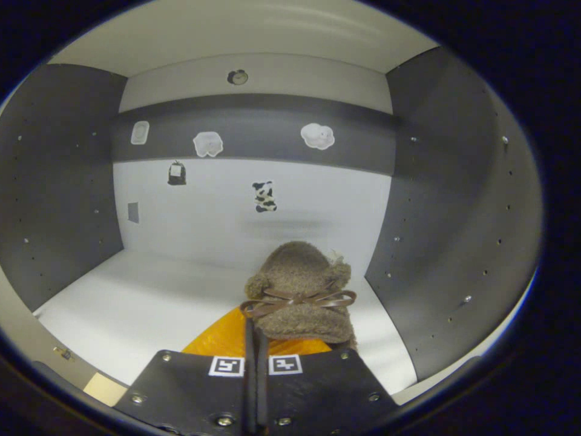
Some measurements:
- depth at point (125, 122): 0.209 m
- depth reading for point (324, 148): 0.259 m
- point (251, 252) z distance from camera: 0.302 m
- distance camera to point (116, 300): 0.162 m
